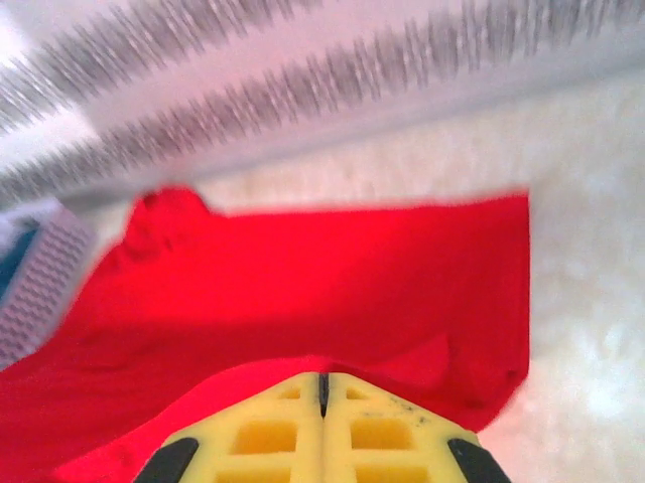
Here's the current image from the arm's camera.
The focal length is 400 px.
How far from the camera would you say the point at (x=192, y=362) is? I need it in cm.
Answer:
approx. 43.5 centimeters
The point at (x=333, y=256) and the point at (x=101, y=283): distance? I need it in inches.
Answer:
approx. 14.0 inches
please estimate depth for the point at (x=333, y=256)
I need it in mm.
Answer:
approx. 443 millimeters
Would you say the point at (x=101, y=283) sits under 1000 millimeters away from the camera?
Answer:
yes
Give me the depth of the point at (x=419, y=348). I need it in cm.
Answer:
approx. 34.5 centimeters
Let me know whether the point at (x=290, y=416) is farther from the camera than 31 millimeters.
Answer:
yes
